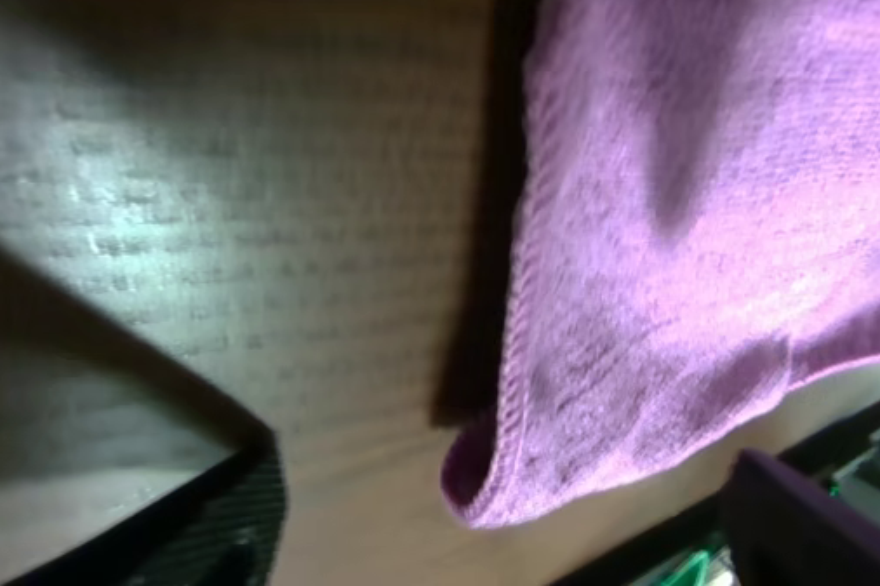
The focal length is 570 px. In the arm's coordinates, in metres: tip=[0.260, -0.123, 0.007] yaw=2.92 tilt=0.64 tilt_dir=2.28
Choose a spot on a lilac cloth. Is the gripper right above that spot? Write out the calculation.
Lilac cloth: pixel (790, 124)
Going straight down, the gripper lands at: (433, 374)
Error right in the image ≈ 0.071 m
Error up in the image ≈ 0.038 m
Image right, in the arm's axes = (cos(yaw), sin(yaw)) = (cos(2.92), sin(2.92)) = (-0.976, 0.220)
Image up, in the arm's axes = (-sin(yaw), cos(yaw)) = (-0.220, -0.976)
Move = error right × image right + error up × image up = 0.071 × (-0.976, 0.220) + 0.038 × (-0.220, -0.976) = (-0.078, -0.021) m
New position = tip + move = (0.260, -0.123) + (-0.078, -0.021) = (0.182, -0.144) m
Length of the move = √((-0.078)² + (-0.021)²) = 0.081 m
Lined up (within 0.02 m)? 0.081 ≥ 0.02, so no
